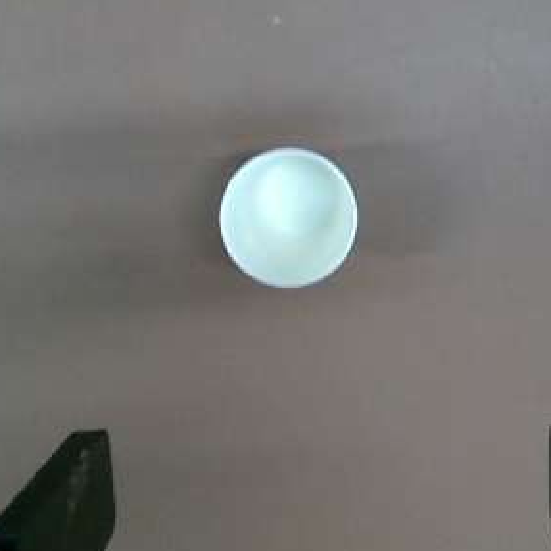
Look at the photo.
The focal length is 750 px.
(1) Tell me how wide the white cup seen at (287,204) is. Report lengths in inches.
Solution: 3.2 in.
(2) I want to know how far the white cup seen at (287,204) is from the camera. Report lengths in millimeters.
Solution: 489 mm.
